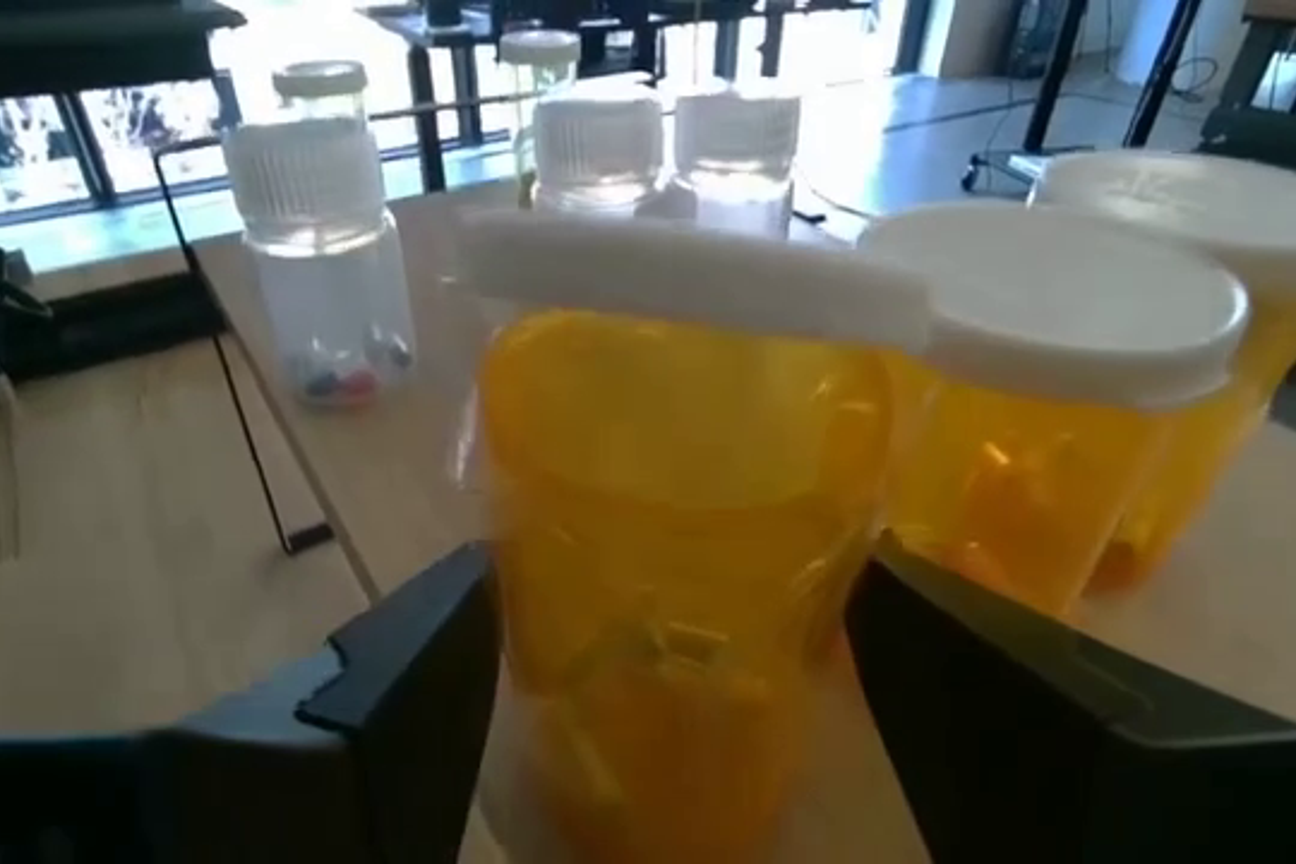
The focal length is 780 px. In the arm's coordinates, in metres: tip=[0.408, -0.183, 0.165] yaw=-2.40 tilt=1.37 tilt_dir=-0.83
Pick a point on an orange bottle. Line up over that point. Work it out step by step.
Orange bottle: pixel (666, 502)
Where the gripper would land: below the picture
Gap right in the picture ≈ -0.004 m
Gap up in the picture ≈ -0.013 m (as if seen from straight overhead; perspective puts the point's pixel above the landing spot)
Picture right, in the arm's axes = (cos(yaw), sin(yaw)) = (cos(-2.40), sin(-2.40)) = (-0.737, -0.675)
Picture up, in the arm's axes = (-sin(yaw), cos(yaw)) = (0.675, -0.737)
Move = gap right · picture right + gap up · picture up = -0.004 · (-0.737, -0.675) + (-0.013) · (0.675, -0.737) = (-0.006, 0.012) m
Goal = tip + move = (0.408, -0.183) + (-0.006, 0.012) = (0.402, -0.171) m
Length of the move = √((-0.006)² + 0.012²) = 0.013 m
Lined up before the move (within 0.02 m)? 0.013 < 0.02, so yes
